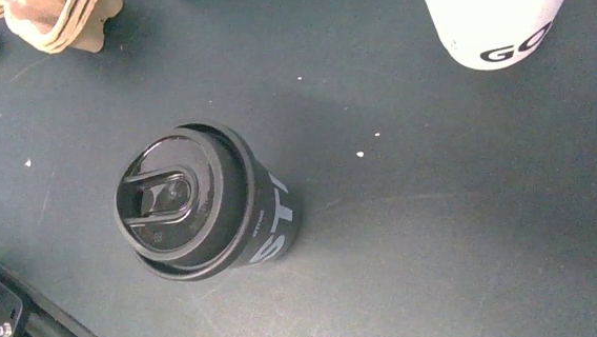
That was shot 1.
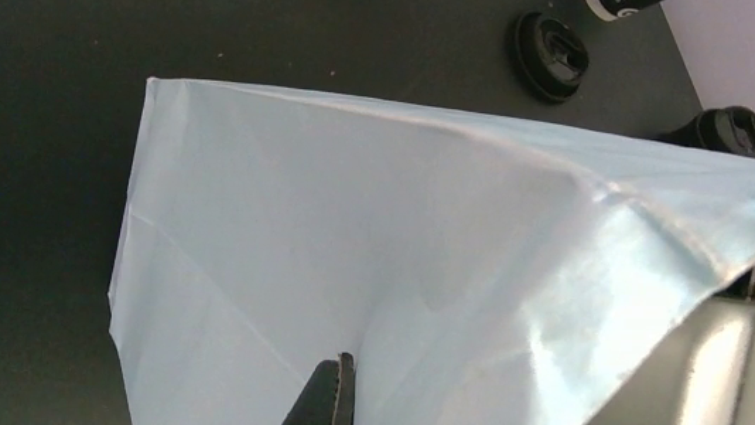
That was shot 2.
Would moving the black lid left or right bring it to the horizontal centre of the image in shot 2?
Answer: left
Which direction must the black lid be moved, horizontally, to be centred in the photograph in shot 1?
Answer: right
